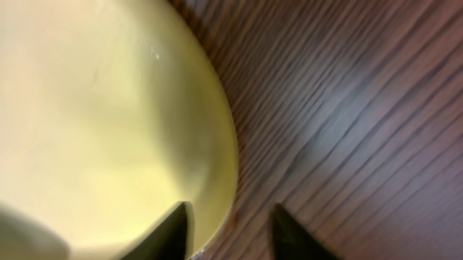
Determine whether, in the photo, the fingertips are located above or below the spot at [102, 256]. Above.
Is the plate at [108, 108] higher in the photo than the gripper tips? Yes.
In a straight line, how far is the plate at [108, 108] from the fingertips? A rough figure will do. 74 mm.
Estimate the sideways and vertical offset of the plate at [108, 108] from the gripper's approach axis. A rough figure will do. Left by 57 mm; up by 34 mm.
